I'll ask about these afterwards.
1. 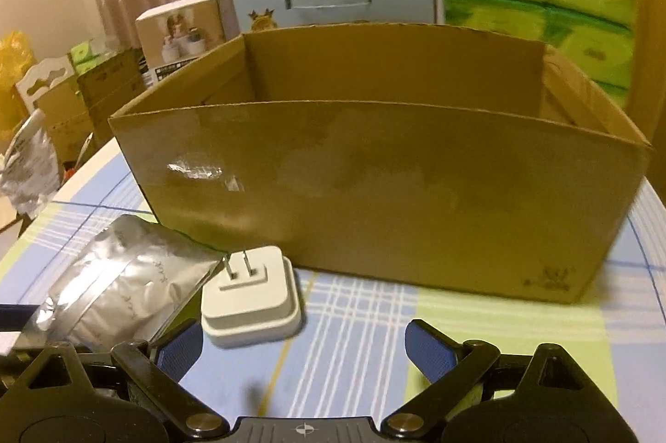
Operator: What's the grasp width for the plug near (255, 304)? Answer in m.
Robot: about 0.064 m
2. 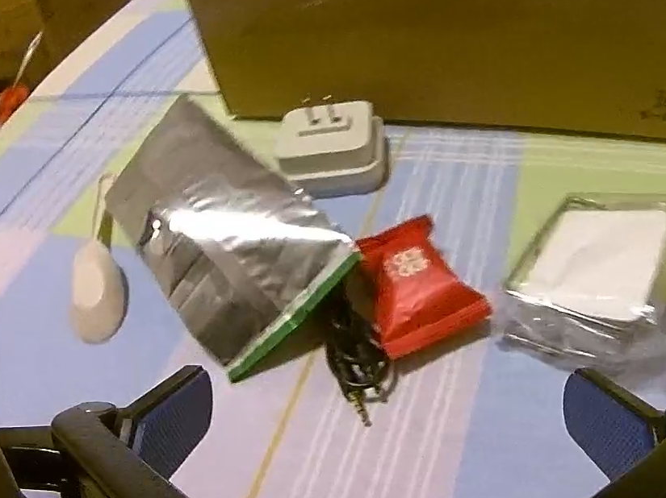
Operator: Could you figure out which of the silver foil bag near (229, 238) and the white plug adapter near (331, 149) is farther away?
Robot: the white plug adapter
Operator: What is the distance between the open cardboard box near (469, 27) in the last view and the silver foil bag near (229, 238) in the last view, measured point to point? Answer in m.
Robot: about 0.176 m
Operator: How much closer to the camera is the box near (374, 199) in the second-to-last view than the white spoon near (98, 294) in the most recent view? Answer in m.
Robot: 0.110 m
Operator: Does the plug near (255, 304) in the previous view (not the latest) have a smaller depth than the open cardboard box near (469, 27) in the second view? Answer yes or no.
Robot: yes
